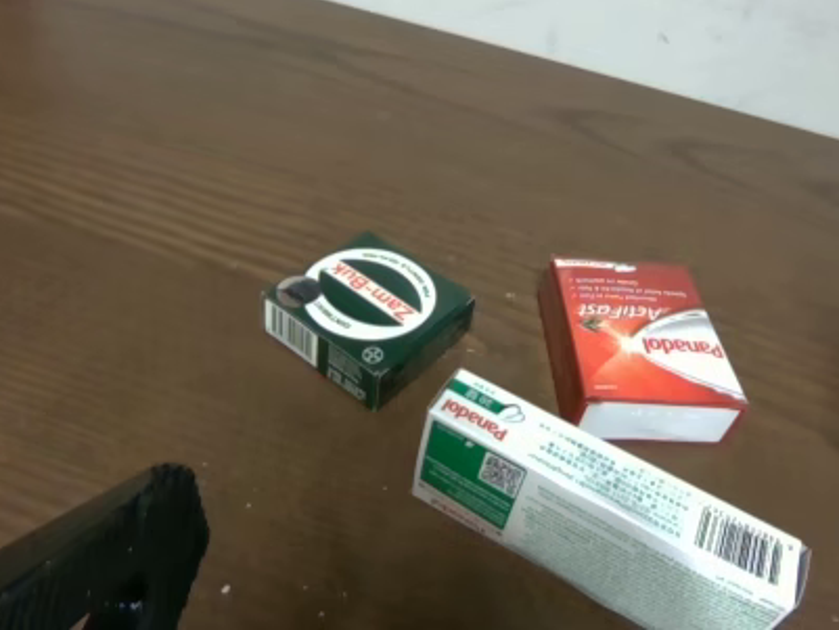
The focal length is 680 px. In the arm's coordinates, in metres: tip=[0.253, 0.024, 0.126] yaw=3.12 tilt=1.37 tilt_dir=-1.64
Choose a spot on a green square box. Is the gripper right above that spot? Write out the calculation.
Green square box: pixel (367, 315)
Going straight down, the gripper lands: below the picture
Offset right in the picture ≈ -0.034 m
Offset up in the picture ≈ 0.150 m
Picture right, in the arm's axes = (cos(yaw), sin(yaw)) = (cos(3.12), sin(3.12)) = (-1.000, 0.022)
Picture up, in the arm's axes = (-sin(yaw), cos(yaw)) = (-0.022, -1.000)
Move = offset right * picture right + offset up * picture up = -0.034 * (-1.000, 0.022) + 0.150 * (-0.022, -1.000) = (0.031, -0.151) m
Target = tip + move = (0.253, 0.024) + (0.031, -0.151) = (0.284, -0.127) m
Distance to move = sqrt(0.031^2 + (-0.151)^2) = 0.154 m
Lined up (within 0.02 m)? 0.154 >= 0.02, so no
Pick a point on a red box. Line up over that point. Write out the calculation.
Red box: pixel (641, 367)
Going straight down, the gripper lands: below the picture
Offset right in the picture ≈ 0.080 m
Offset up in the picture ≈ 0.139 m
Picture right, in the arm's axes = (cos(yaw), sin(yaw)) = (cos(3.12), sin(3.12)) = (-1.000, 0.022)
Picture up, in the arm's axes = (-sin(yaw), cos(yaw)) = (-0.022, -1.000)
Move = offset right * picture right + offset up * picture up = 0.080 * (-1.000, 0.022) + 0.139 * (-0.022, -1.000) = (-0.083, -0.137) m
Target = tip + move = (0.253, 0.024) + (-0.083, -0.137) = (0.170, -0.113) m
Distance to move = sqrt((-0.083)^2 + (-0.137)^2) = 0.160 m
Lined up to begin with (within 0.02 m)? 0.160 >= 0.02, so no
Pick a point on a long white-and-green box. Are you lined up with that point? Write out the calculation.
Long white-and-green box: pixel (655, 547)
Going straight down, the gripper lands: below the picture
Offset right in the picture ≈ 0.066 m
Offset up in the picture ≈ 0.050 m
Picture right, in the arm's axes = (cos(yaw), sin(yaw)) = (cos(3.12), sin(3.12)) = (-1.000, 0.022)
Picture up, in the arm's axes = (-sin(yaw), cos(yaw)) = (-0.022, -1.000)
Move = offset right * picture right + offset up * picture up = 0.066 * (-1.000, 0.022) + 0.050 * (-0.022, -1.000) = (-0.067, -0.049) m
Target = tip + move = (0.253, 0.024) + (-0.067, -0.049) = (0.186, -0.025) m
Distance to move = sqrt((-0.067)^2 + (-0.049)^2) = 0.083 m
Lined up (within 0.02 m)? 0.083 >= 0.02, so no
